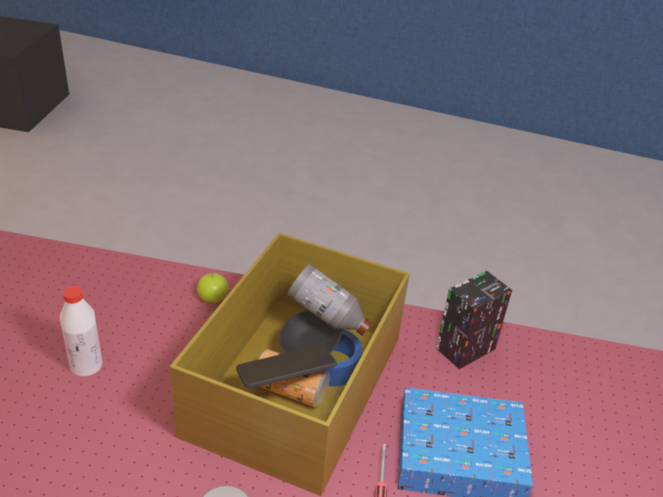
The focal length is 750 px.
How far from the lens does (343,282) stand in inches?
55.78

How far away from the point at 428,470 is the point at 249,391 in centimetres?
35.1

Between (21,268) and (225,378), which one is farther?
(21,268)

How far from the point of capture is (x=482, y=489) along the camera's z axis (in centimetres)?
116.7

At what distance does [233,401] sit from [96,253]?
2.064 feet

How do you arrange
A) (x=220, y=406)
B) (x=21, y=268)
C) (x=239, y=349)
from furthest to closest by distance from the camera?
(x=21, y=268) → (x=239, y=349) → (x=220, y=406)

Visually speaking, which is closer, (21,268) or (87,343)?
(87,343)

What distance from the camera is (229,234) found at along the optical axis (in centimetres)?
283.2

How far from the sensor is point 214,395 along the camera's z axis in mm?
1132

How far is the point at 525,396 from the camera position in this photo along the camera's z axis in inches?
53.73

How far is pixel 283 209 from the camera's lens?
298.8 cm

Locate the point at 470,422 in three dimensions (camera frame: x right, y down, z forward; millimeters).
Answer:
(228, 286, 1236)

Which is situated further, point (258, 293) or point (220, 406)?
point (258, 293)

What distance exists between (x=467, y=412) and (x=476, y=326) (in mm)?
169

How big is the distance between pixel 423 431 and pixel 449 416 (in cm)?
5.9

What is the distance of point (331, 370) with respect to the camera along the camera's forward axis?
1322 mm

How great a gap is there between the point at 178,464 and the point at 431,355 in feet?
1.672

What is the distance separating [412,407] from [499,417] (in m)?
0.145

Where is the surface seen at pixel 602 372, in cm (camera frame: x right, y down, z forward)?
(51.2, 23.5, 142.6)

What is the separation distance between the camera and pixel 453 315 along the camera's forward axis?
4.474 ft

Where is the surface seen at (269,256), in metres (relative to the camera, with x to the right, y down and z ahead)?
(-0.114, 0.015, 1.393)

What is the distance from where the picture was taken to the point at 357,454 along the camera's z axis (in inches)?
48.78

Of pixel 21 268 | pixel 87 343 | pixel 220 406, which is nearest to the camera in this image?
pixel 220 406
